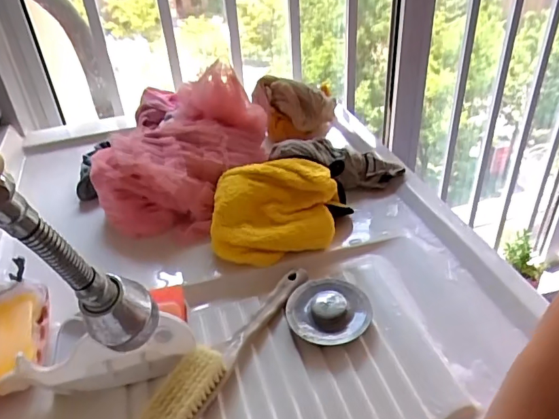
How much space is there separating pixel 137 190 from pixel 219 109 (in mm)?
158

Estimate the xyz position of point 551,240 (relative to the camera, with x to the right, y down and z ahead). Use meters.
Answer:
(0.863, 0.098, 1.528)

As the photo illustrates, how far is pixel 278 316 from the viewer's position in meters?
0.491

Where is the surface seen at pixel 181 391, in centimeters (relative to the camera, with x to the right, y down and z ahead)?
(-8.3, 15.4, 40.7)

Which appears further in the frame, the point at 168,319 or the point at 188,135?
the point at 188,135

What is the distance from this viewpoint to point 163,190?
1.900ft

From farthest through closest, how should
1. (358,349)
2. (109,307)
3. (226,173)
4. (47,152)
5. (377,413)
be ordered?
(47,152) > (226,173) > (358,349) > (377,413) > (109,307)

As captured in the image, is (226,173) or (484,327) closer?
(484,327)

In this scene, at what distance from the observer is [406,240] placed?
0.574m

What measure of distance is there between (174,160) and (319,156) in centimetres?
19.3

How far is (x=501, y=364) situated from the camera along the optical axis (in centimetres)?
43.7

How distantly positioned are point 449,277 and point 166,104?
0.493m

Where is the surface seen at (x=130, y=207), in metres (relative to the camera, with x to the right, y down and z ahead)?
(-0.184, -0.002, 0.596)

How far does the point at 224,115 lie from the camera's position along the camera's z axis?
65.9 centimetres

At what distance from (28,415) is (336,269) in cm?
32.7

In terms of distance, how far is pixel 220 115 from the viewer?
0.656 m

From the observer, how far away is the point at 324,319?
46.5 centimetres

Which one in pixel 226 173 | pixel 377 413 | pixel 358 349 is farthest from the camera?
pixel 226 173

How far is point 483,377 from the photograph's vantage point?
430 millimetres

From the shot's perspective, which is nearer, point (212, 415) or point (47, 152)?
point (212, 415)

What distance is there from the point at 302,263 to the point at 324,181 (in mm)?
97

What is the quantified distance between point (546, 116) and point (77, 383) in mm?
1400

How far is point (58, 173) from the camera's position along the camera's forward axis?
2.428 feet
